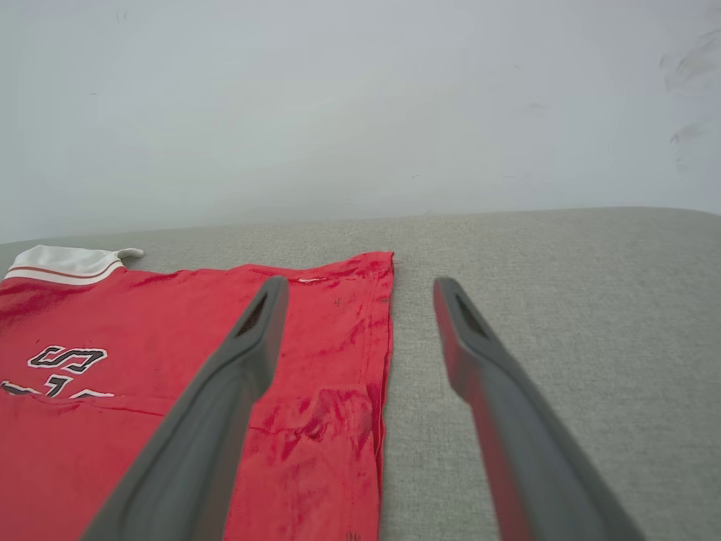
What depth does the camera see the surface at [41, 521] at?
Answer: approximately 19.0 centimeters
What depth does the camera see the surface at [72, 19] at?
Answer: approximately 49.5 centimeters
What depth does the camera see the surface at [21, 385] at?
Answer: approximately 26.9 centimeters
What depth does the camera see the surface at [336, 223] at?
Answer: approximately 44.2 centimeters
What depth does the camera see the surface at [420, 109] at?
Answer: approximately 51.0 centimeters
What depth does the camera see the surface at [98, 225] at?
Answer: approximately 71.9 centimeters
